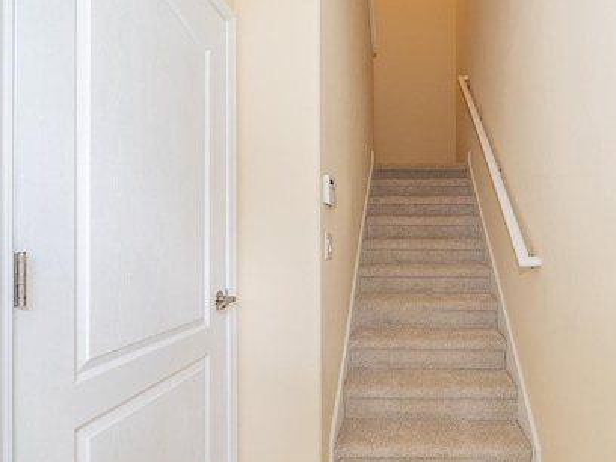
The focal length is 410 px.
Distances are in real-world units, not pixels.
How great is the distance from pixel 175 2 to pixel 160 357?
3.41 feet

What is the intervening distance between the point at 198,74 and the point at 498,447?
190cm

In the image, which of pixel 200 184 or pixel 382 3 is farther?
pixel 382 3

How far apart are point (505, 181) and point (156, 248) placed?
1815 millimetres

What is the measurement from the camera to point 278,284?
65.3 inches

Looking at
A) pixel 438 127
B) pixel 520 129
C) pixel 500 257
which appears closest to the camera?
pixel 520 129

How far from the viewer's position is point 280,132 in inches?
66.1

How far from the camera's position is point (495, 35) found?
2450 mm

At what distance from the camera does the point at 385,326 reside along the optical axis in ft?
7.94

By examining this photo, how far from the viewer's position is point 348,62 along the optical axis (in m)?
2.47

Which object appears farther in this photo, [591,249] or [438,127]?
[438,127]

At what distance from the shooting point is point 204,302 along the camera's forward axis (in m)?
1.46

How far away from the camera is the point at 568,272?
51.4 inches

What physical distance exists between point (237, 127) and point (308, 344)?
2.99 ft

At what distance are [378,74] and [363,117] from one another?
1.71 meters

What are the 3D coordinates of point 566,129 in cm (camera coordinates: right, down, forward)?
(91, -36, 133)

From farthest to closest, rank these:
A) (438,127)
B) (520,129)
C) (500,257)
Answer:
(438,127)
(500,257)
(520,129)

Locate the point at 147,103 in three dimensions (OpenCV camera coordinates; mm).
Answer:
(-420, -340, 1182)

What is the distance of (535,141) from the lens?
5.49ft

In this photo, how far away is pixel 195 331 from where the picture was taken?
1.39 m

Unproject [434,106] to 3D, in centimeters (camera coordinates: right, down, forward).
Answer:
(145, -141, 455)

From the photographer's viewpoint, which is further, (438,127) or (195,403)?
(438,127)

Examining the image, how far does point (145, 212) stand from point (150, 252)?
0.36 feet
